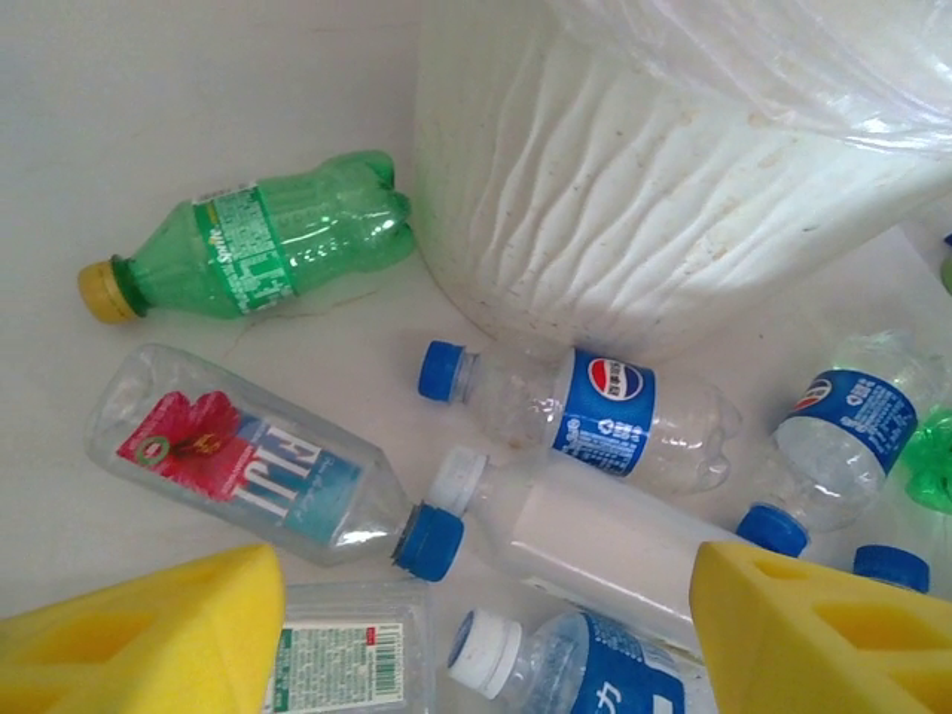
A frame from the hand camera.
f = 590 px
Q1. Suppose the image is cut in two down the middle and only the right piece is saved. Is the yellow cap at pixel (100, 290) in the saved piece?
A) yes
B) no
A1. B

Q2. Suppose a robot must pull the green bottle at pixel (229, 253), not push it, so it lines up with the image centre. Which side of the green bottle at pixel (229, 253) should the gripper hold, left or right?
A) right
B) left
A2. A

